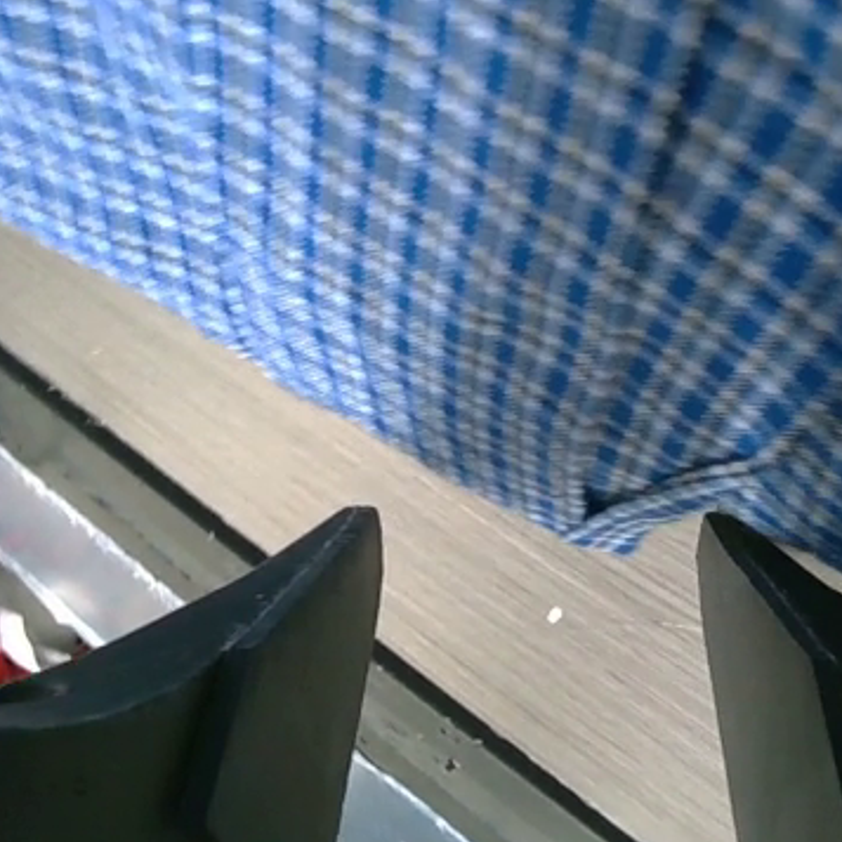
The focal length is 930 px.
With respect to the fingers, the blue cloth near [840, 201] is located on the right.
